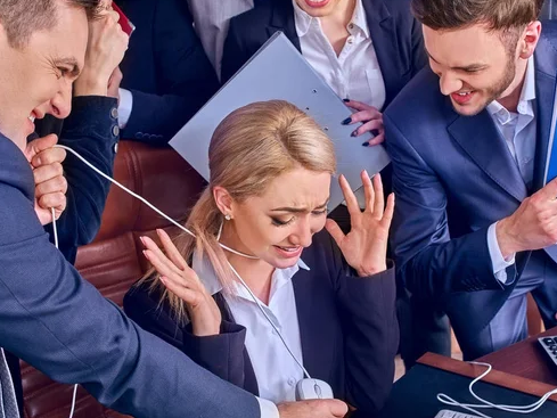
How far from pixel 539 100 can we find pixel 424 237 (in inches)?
16.6

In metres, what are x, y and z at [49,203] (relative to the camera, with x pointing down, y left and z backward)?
(-0.01, 0.40, -1.48)

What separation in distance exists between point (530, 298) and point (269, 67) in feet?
4.11

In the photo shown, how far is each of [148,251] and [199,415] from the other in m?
0.30

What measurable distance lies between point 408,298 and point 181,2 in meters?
1.10

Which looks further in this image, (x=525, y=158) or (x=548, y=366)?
(x=525, y=158)

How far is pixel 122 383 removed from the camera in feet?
4.05

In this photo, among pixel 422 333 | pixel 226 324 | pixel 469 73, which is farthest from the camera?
pixel 422 333

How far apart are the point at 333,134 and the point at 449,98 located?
0.29 meters

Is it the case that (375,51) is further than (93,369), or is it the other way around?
(375,51)

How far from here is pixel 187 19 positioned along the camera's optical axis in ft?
7.61

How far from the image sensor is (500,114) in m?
2.05

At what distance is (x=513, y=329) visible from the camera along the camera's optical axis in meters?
2.16

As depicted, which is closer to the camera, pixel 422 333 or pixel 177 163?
pixel 177 163

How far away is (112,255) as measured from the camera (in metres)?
2.03

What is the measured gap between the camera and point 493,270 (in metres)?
1.94

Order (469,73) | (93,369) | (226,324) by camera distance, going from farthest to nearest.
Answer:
(469,73)
(226,324)
(93,369)

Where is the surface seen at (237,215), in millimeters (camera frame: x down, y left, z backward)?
(14, 81, -1699)

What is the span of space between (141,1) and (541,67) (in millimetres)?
1044

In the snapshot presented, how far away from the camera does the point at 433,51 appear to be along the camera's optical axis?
1.89 metres

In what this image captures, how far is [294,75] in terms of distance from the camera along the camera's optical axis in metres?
1.96

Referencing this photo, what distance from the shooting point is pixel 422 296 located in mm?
2161

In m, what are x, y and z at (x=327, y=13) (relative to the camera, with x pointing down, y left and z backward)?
(-0.48, -0.12, -2.12)
